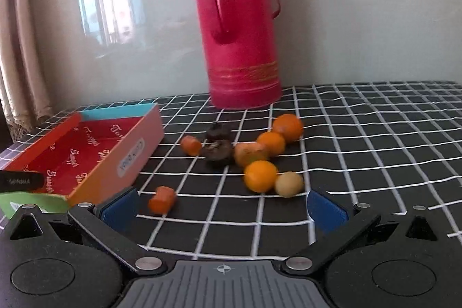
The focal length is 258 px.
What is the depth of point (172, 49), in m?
0.60
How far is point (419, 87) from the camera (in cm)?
45.0
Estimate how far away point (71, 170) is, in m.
0.33
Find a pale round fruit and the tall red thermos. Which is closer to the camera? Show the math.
Pale round fruit: at (289, 183), depth: about 22.8 cm
Tall red thermos: at (238, 28), depth: about 41.2 cm
Comparison: 22.8 < 41.2
Closer: pale round fruit
